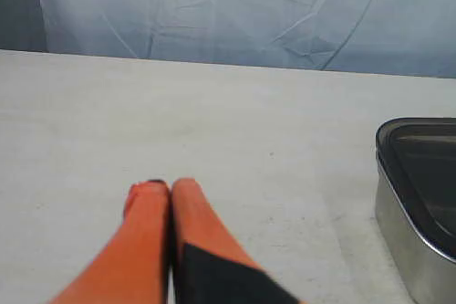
What's the approach-axis offset to the steel lunch box at (x=411, y=262) from the fingertips? Roughly is fine. Don't use digits.
Sixteen centimetres
How much do I need to move up or down, in my own frame, to center the gripper on the steel lunch box at (x=411, y=262)? Roughly is fine. Don't use digits.
Fifteen centimetres down
Sideways move to line up with the steel lunch box at (x=411, y=262), please. Roughly is fine. Don't use digits.
Seventeen centimetres to the right
